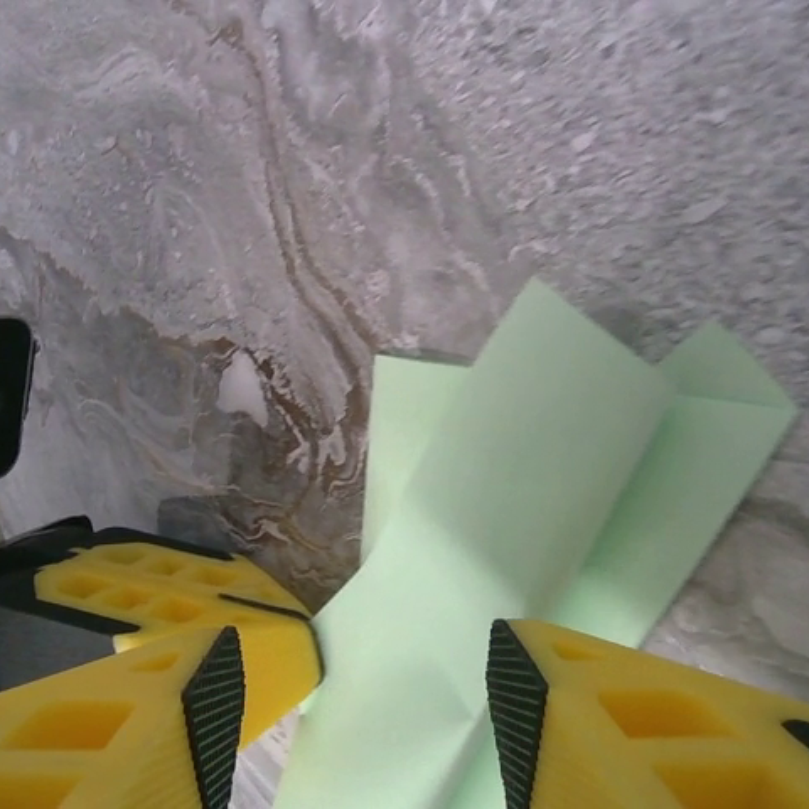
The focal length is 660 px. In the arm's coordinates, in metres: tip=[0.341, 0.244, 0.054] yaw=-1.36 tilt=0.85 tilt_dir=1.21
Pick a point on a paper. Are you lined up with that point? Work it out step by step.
Paper: pixel (541, 455)
Going straight down, the gripper lands at: (486, 601)
Offset right in the picture ~ 0.012 m
Offset up in the picture ~ 0.026 m
Picture right, in the arm's axes = (cos(yaw), sin(yaw)) = (cos(-1.36), sin(-1.36)) = (0.209, -0.978)
Picture up, in the arm's axes = (-sin(yaw), cos(yaw)) = (0.978, 0.209)
Move = offset right * picture right + offset up * picture up = 0.012 * (0.209, -0.978) + 0.026 * (0.978, 0.209) = (0.028, -0.006) m
Target = tip + move = (0.341, 0.244) + (0.028, -0.006) = (0.369, 0.238) m
Distance to move = sqrt(0.028**2 + (-0.006)**2) = 0.029 m
Lined up (within 0.02 m)? 0.029 >= 0.02, so no
